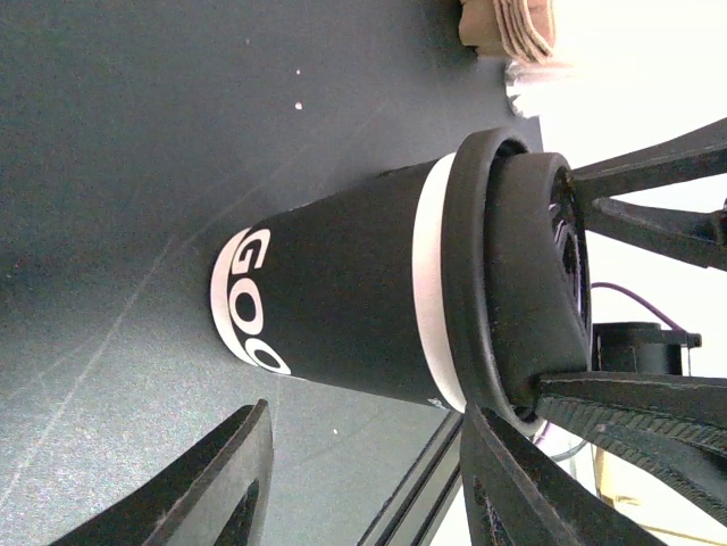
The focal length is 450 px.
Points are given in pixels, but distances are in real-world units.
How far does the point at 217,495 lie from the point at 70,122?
12.3cm

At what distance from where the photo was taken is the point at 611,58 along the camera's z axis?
44.8cm

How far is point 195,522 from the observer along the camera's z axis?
6.1 centimetres

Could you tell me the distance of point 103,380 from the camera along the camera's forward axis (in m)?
0.138

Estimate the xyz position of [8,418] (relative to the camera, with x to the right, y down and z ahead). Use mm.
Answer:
(-95, 38, 118)

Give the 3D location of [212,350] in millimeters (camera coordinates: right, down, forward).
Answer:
(-58, 29, 171)

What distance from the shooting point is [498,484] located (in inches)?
3.00

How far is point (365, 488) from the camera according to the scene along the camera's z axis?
0.245m

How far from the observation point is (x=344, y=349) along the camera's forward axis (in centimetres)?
12.7

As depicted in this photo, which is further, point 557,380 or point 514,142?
point 514,142

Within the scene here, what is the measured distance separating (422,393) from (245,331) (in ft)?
0.234

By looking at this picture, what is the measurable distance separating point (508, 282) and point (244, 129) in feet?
0.453

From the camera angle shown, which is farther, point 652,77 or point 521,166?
point 652,77

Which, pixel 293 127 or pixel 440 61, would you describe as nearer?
pixel 293 127

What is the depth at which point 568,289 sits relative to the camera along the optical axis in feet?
0.324

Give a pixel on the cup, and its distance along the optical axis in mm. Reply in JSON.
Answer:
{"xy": [340, 307], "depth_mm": 125}

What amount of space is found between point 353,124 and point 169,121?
0.118 meters

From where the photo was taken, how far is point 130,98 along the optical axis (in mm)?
149
